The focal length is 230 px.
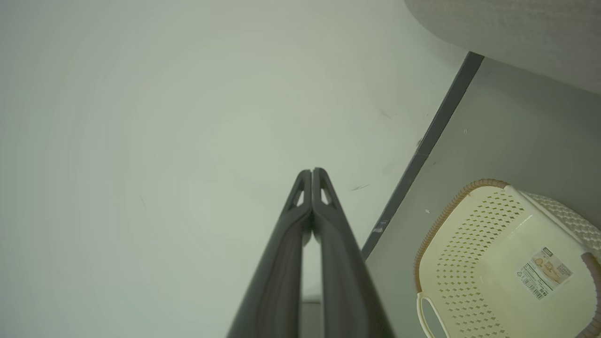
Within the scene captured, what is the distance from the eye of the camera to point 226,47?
0.455 m

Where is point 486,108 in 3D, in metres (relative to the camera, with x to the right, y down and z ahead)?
(0.414, -0.134, 0.510)

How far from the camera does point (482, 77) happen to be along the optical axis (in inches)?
20.54

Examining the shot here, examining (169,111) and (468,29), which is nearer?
(468,29)

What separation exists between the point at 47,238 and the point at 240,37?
88.6 cm

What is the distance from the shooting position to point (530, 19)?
0.483ft

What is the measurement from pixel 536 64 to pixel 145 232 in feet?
3.140

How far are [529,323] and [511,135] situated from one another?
0.341 m

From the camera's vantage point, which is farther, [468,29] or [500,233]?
[500,233]

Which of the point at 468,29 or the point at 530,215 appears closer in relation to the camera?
the point at 468,29

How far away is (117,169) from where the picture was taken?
591 millimetres

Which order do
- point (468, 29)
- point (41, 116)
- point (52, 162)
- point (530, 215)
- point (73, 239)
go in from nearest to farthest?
point (468, 29) < point (530, 215) < point (41, 116) < point (52, 162) < point (73, 239)

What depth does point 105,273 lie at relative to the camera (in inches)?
34.32

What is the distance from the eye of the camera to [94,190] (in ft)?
2.035

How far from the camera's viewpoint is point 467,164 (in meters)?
0.549

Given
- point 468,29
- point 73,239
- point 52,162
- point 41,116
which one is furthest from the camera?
point 73,239

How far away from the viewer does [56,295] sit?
90.4 centimetres

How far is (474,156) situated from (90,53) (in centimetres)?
83.4

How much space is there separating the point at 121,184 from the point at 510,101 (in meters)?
0.944

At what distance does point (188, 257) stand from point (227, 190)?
38.4cm

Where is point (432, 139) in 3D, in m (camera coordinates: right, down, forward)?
(0.363, -0.079, 0.640)

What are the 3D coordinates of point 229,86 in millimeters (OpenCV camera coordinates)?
(-154, -178, 505)

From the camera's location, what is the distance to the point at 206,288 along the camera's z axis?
103.1cm
